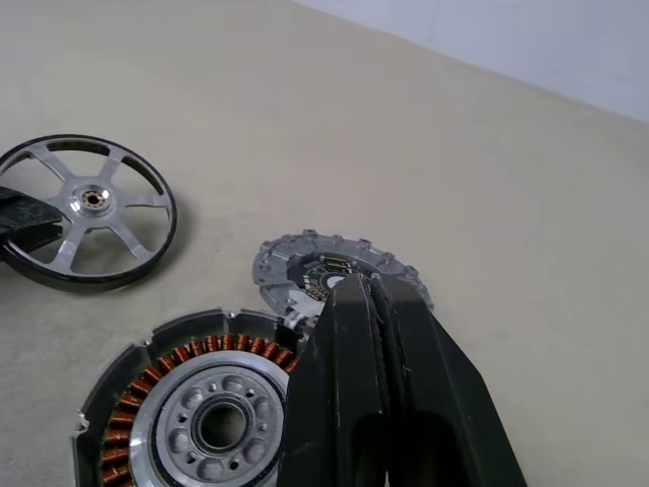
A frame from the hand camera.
Operator: What's the camera depth reading for the surface at (96, 294)?
Robot: approximately 189mm
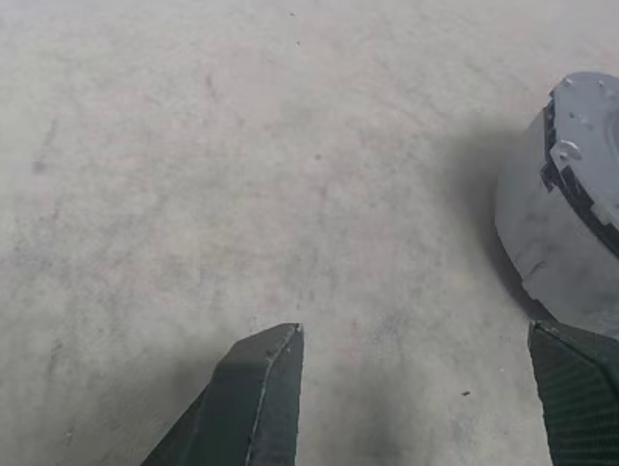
Operator: What's the camera depth reading for the surface at (598, 239)?
Robot: approximately 131mm
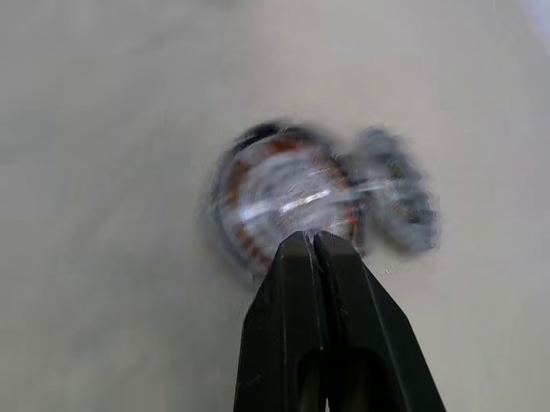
Operator: What's the camera depth reading for the surface at (290, 306)?
Robot: approximately 64mm
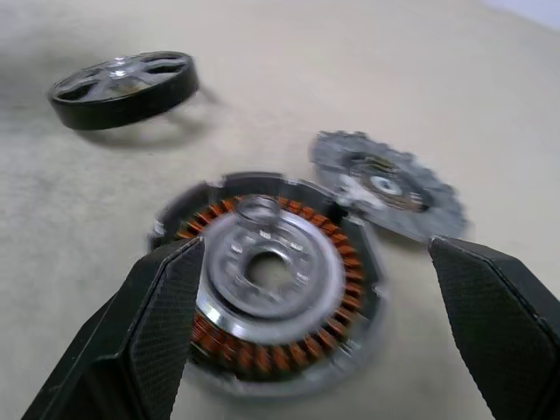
Operator: What's the camera depth reading for the surface at (100, 128)?
Robot: approximately 171mm
